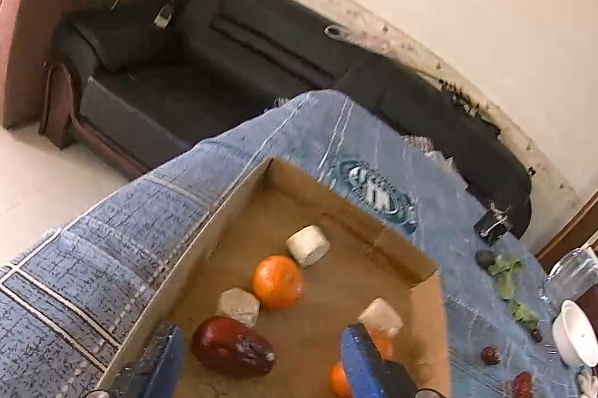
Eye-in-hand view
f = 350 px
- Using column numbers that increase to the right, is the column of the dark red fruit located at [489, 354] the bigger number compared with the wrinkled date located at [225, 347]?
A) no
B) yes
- B)
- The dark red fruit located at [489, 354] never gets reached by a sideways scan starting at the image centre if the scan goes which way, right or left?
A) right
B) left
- B)
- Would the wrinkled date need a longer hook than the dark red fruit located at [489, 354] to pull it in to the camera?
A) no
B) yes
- A)
